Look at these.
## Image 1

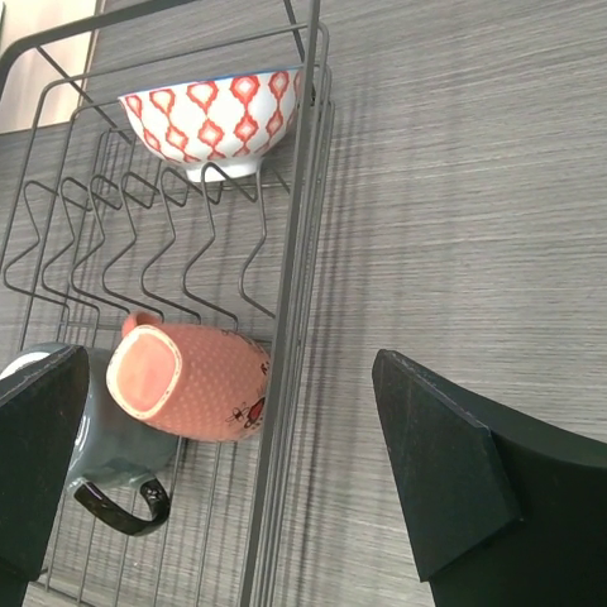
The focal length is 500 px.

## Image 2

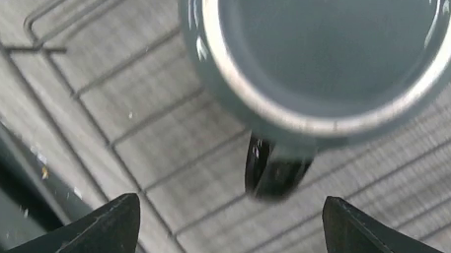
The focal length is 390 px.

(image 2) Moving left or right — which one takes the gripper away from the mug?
Left.

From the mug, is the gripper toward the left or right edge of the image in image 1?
Right.

